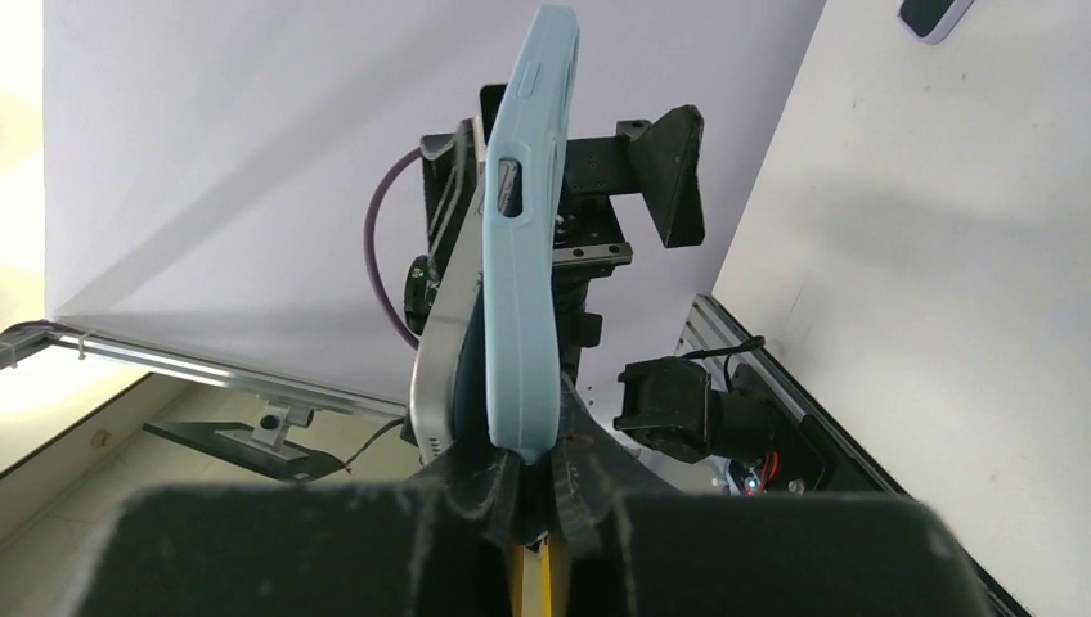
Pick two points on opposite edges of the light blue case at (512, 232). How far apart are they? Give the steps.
Actual size: about 1.3 cm
Opposite edges: (483, 231), (552, 235)
Size in pixels = sqrt((552 - 483)^2 + (235 - 231)^2) = 69 px
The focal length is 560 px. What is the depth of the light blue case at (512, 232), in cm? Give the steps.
Distance from the camera = focal length * actual size / size in pixels = 560 * 1.3 / 69 = 10.6 cm
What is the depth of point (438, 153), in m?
0.294
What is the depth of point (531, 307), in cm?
9.7
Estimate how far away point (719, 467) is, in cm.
57.8
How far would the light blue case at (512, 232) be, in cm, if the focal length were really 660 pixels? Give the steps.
Distance from the camera = focal length * actual size / size in pixels = 660 * 1.3 / 69 = 12.4 cm
